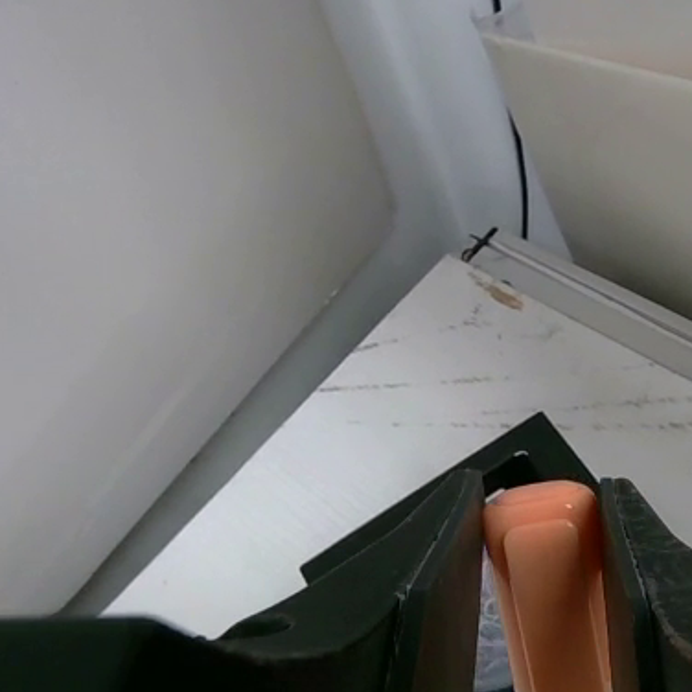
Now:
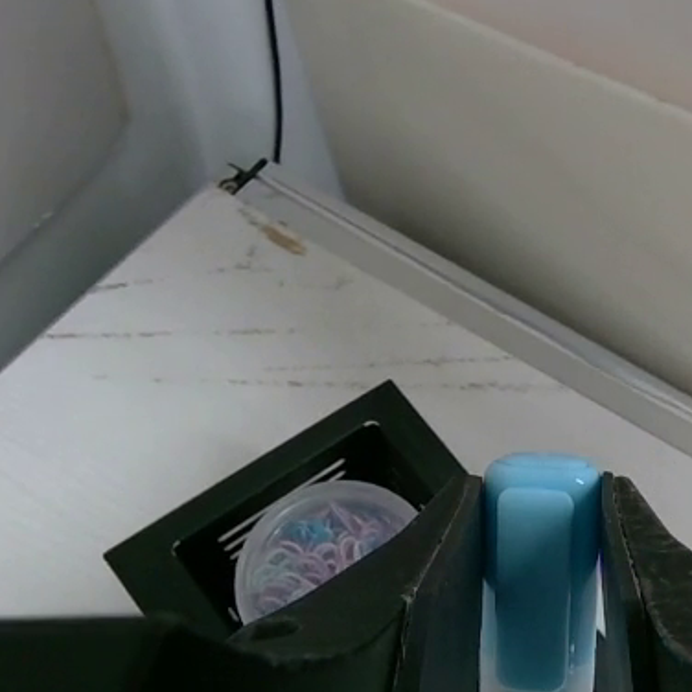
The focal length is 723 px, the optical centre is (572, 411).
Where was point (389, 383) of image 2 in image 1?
[540, 416]
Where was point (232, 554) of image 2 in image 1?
hidden
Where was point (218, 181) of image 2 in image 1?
[461, 251]
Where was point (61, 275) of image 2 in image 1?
[347, 340]
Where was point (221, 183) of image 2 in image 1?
[464, 252]
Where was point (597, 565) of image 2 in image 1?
moved
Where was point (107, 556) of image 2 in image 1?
[303, 568]
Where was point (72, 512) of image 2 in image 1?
[325, 534]
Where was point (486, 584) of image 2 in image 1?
moved
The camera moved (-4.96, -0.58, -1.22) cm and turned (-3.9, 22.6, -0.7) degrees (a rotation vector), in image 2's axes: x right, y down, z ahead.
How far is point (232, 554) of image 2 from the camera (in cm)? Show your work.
Same point in image 1: hidden, so can't triangulate
Depth: about 23.8 cm
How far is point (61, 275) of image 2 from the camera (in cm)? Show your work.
Same point in image 1: (347, 340)
Lens distortion: too large to triangulate
Depth: about 47.3 cm
